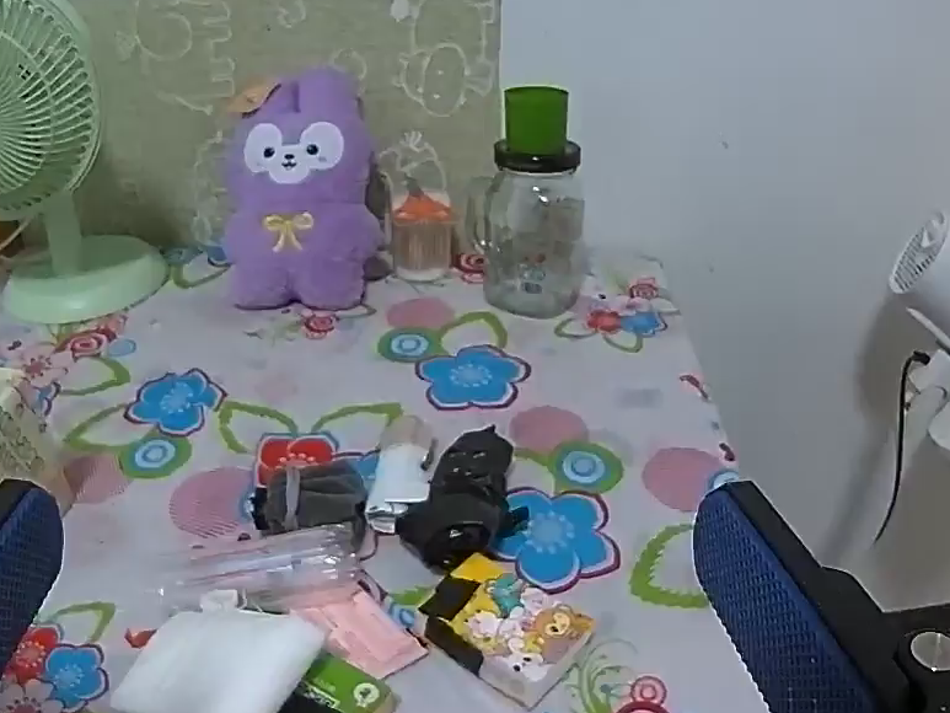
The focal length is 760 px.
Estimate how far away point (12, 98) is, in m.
0.53
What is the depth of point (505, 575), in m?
0.34
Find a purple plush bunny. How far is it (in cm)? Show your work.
Position in the image: (299, 235)
Edges: (230, 185), (365, 189)
Apparent size = √((365 − 230)² + (189 − 185)²) = 135 px
True size ≈ 12.1 cm
Depth = focal length × true size / apparent size = 760 × 12.1 / 135 = 68.1 cm
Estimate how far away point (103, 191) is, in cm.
80.1
